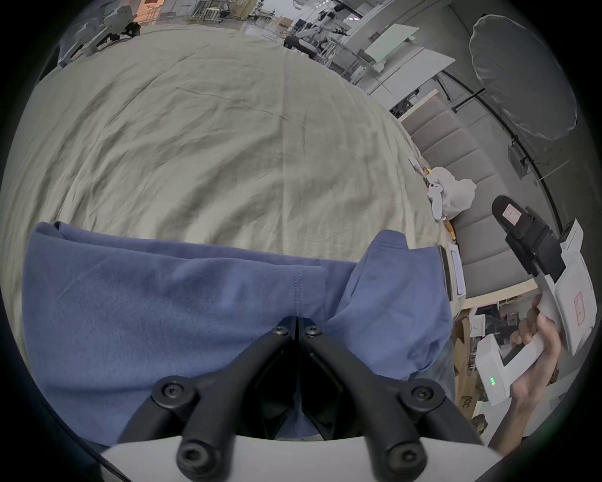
1. Straight-line distance, pixel (417,196) to pixel (158,341)? Report lengths in inches.
23.3
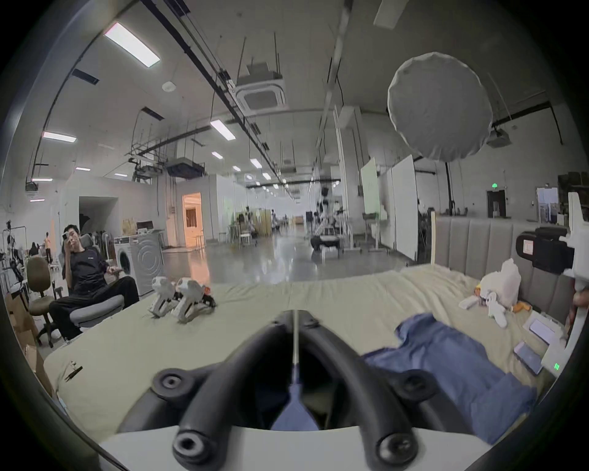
2. Straight-line distance, pixel (248,105) to pixel (378,108)? Report lengths in inches.
197.9
